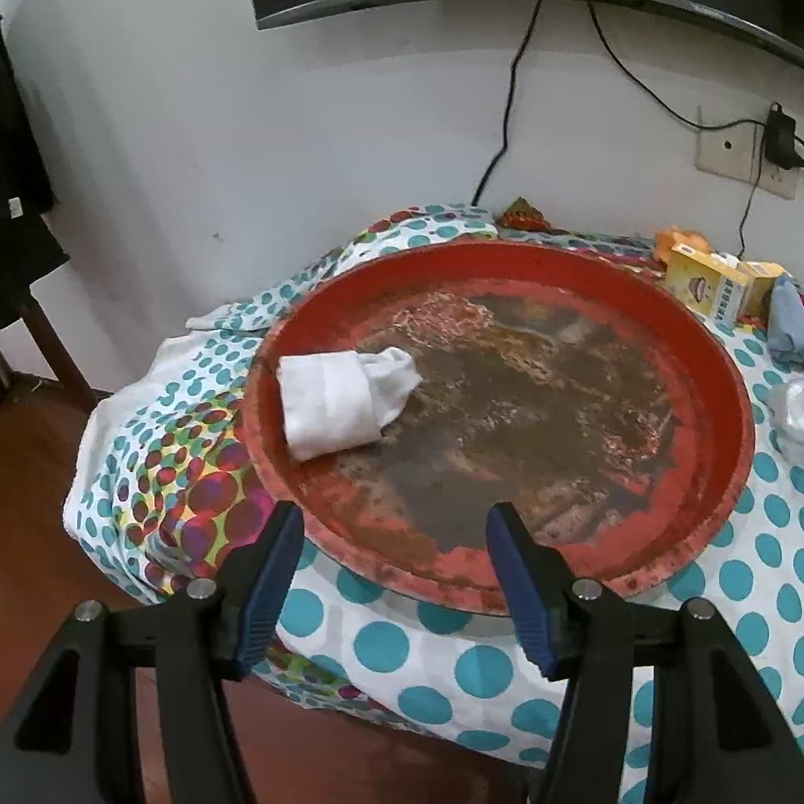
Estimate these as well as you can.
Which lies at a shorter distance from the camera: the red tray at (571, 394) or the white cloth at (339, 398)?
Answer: The white cloth
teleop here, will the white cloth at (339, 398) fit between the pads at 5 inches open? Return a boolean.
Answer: True
